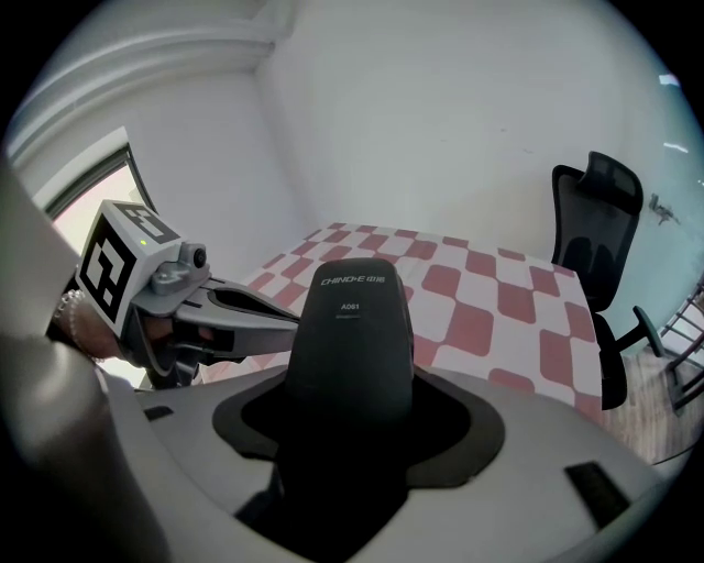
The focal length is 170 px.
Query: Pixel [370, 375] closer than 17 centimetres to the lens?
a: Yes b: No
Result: a
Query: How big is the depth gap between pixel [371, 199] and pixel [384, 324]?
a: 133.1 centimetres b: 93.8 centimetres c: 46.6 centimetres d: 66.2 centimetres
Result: b
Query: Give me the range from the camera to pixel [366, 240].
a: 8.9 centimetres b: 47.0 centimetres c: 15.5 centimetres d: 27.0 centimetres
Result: b
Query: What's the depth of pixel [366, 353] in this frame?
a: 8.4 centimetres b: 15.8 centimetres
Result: a
